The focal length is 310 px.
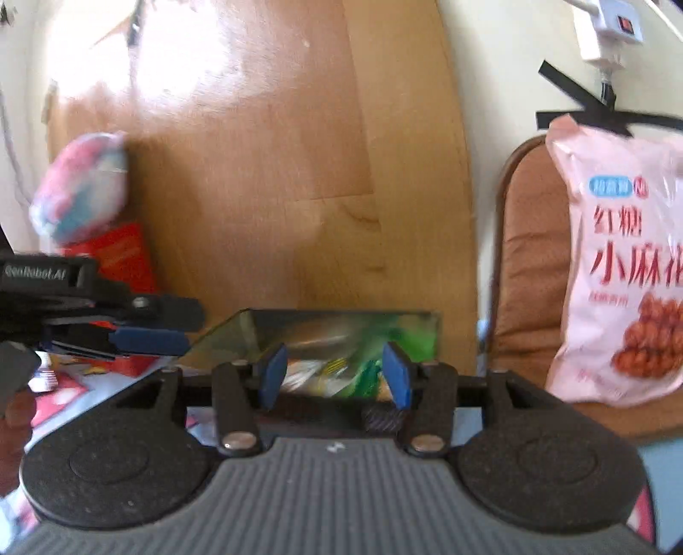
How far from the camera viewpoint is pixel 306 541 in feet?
0.11

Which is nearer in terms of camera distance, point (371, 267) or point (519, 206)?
point (519, 206)

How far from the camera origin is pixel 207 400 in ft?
0.27

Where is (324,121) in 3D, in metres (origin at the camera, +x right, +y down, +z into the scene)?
(-0.009, -0.156, 0.299)

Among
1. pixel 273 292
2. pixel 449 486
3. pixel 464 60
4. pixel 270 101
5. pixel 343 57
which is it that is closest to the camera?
pixel 449 486

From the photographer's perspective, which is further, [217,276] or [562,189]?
[217,276]

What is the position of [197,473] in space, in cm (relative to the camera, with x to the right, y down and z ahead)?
(-2.4, 3.5, 4.4)

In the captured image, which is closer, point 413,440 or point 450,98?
point 413,440

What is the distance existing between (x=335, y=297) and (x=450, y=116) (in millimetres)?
236

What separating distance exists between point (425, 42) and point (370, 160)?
13.5 centimetres

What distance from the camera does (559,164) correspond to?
23.6cm

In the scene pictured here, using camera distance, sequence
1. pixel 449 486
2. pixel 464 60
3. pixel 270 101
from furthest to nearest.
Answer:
pixel 270 101 > pixel 464 60 > pixel 449 486

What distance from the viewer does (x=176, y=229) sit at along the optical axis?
1.355 ft

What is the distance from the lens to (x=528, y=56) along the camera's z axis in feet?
0.70

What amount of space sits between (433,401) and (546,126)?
0.30 metres

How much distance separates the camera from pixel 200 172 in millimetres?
375

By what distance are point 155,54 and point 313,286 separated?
42.2 centimetres

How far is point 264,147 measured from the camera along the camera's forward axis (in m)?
0.34

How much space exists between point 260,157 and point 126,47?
357 millimetres

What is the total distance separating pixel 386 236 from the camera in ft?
1.09

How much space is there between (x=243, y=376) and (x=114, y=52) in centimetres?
60.7

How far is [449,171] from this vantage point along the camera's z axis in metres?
0.28

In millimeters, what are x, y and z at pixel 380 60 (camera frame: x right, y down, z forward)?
(46, -204, 253)
